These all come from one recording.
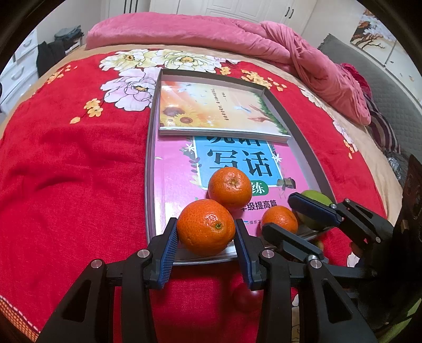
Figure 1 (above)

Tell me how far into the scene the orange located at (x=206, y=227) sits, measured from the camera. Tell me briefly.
Roughly 94 mm from the viewpoint.

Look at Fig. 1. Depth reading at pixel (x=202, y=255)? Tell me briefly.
That's 100 mm.

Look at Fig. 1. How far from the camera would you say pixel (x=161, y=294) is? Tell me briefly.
I'd estimate 106 mm.

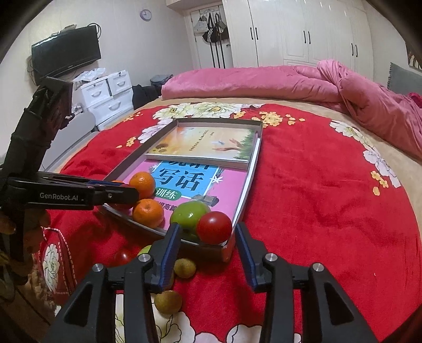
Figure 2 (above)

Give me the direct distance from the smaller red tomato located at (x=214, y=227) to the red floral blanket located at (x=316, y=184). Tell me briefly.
About 172 mm.

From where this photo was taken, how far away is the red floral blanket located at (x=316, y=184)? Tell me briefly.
About 198 mm.

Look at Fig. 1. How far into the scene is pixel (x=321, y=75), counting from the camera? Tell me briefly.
Around 428 mm.

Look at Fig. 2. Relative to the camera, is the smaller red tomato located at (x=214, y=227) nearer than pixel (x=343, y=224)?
yes

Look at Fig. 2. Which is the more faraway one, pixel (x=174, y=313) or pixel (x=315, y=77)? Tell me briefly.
The more distant is pixel (x=315, y=77).

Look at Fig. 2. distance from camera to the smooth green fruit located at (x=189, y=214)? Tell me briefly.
That's 148 mm.

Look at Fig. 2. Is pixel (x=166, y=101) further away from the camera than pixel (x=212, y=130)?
yes

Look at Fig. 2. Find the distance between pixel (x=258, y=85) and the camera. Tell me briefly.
About 580 mm from the camera.

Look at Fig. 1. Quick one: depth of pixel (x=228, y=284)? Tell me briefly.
I'd estimate 125 mm.

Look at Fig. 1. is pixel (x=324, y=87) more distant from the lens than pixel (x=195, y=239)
yes

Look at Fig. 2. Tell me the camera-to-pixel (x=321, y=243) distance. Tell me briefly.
The camera is 139 mm from pixel (x=321, y=243).

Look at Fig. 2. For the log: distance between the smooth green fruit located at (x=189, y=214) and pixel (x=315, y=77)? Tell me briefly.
Looks like 1073 mm.

